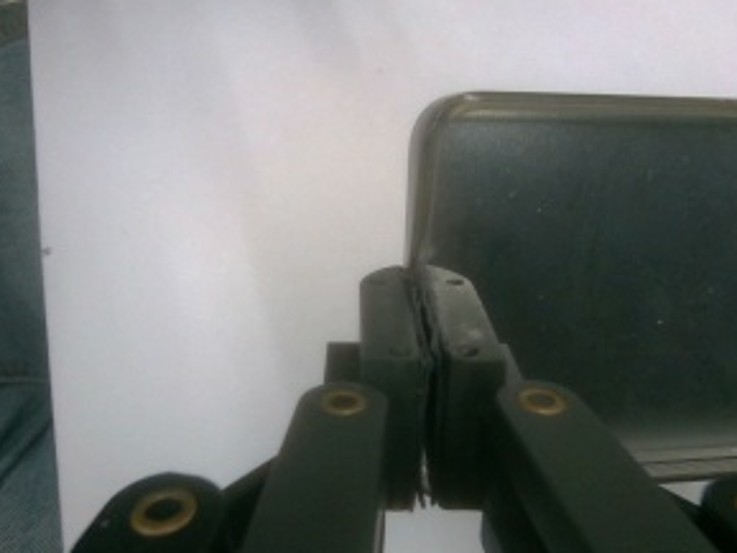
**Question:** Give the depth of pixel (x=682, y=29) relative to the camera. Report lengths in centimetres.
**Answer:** 25.3 cm

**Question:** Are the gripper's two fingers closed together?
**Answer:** Yes, the two fingers are pressed together.

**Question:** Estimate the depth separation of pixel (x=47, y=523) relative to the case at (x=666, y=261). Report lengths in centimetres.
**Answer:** 9.7 cm

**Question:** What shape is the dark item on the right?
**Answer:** It looks like a rectangle with rounded corners.

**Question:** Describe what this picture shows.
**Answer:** A dark gripper is at the edge of a dark, rounded item lying on a white surface, with some blue denim-like fabric visible at the left.

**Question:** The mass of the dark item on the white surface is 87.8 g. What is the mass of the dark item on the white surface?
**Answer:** The dark item has a mass of 87.8 g.

